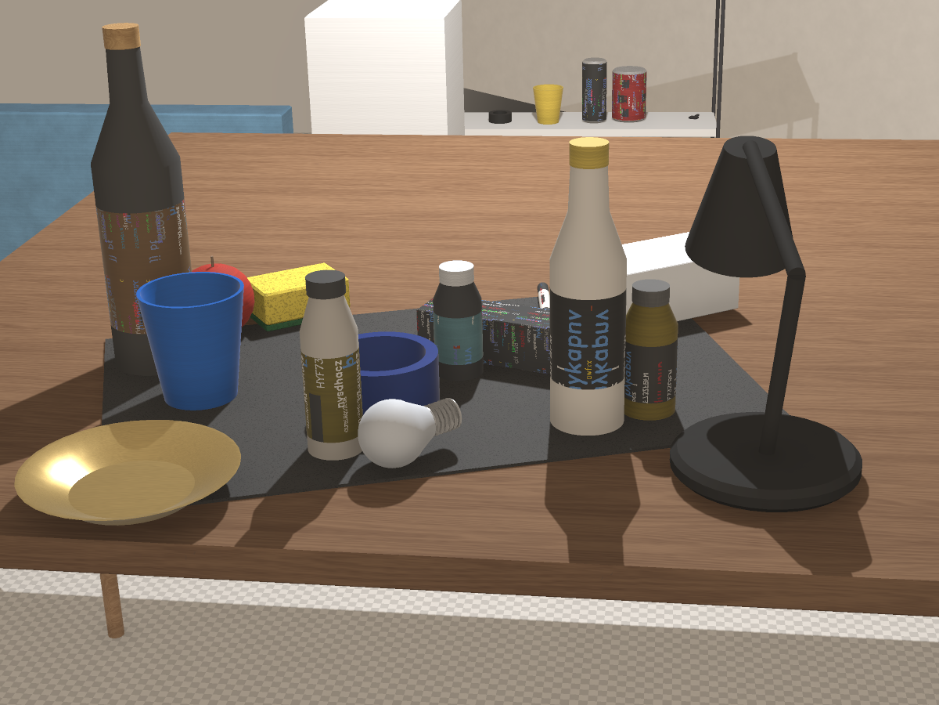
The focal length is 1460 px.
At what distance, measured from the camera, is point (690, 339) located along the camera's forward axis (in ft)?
4.412

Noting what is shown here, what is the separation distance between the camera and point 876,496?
1.063m

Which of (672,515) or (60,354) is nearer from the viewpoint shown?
(672,515)

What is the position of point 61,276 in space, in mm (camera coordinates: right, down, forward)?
(-437, -82, 1561)

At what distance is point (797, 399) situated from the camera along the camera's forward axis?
1.222m

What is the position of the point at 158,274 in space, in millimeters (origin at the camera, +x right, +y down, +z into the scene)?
(-269, -67, 1263)

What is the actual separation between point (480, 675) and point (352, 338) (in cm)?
139.6

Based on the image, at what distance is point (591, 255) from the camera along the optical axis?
110.9cm

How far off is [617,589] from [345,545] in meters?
0.191

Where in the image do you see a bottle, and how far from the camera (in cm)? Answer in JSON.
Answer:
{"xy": [135, 199], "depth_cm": 123.4}

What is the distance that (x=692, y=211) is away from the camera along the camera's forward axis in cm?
172.2

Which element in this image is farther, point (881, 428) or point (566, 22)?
point (566, 22)

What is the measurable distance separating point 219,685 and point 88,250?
3.243 feet

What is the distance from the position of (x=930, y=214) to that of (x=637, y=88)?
1.516 metres

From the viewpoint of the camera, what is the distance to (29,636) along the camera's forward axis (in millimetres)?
2526

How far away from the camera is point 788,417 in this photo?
114.1cm

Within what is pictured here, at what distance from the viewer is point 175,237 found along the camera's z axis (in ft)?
4.150
